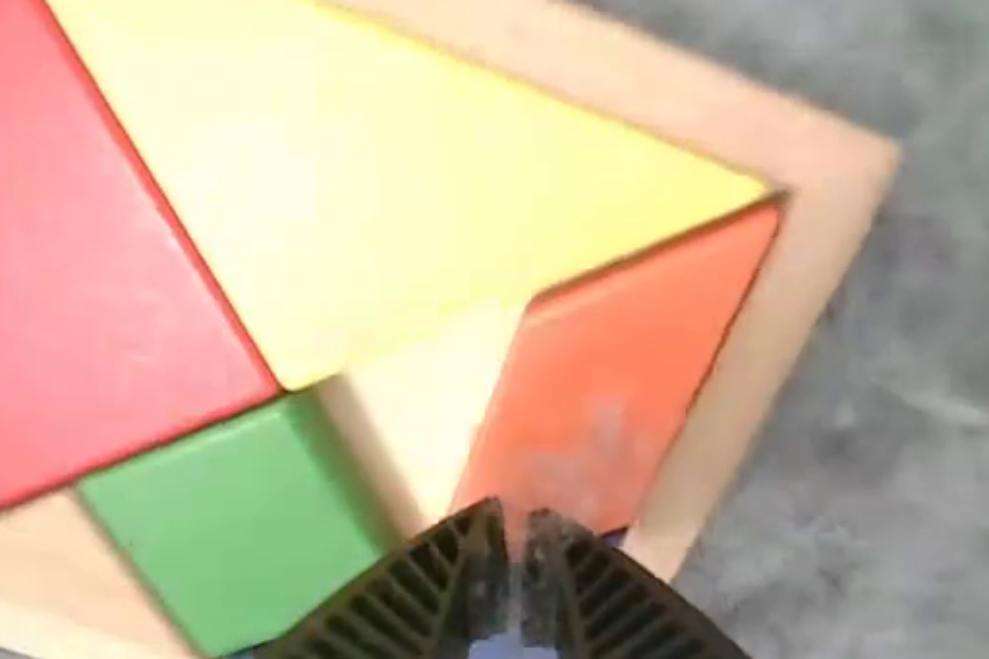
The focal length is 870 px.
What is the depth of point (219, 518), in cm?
12.8
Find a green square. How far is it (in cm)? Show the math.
Location: (246, 518)
Endpoints: (143, 580), (346, 456)
Size in the image = sqrt((346 - 143)**2 + (580 - 456)**2) = 238 px
Real size ~ 3.8 cm
Depth = focal length * real size / size in the image = 870 * 3.8 / 238 = 13.9 cm
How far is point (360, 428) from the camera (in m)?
0.129
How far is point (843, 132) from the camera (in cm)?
10.8
